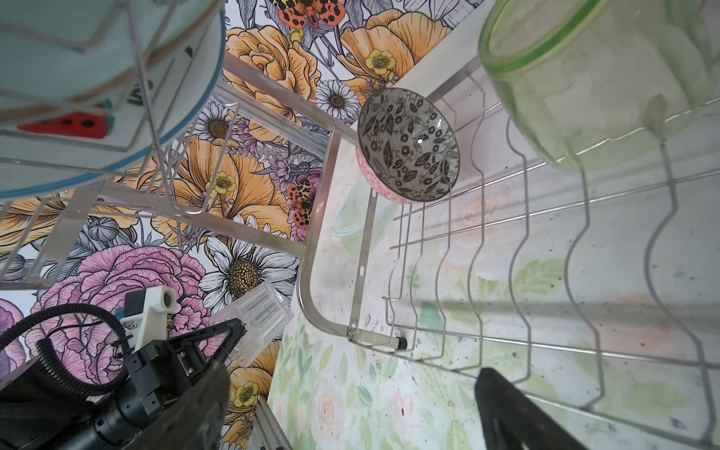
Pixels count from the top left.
Please report the distance between the lens and point 491,156. Give it in cm.
=> About 28.8cm.
Quick one: point 258,343 nearer the lens than point 517,321?
=> No.
Say which is nearer to the lens: point 90,263 or point 582,207.
=> Point 582,207.
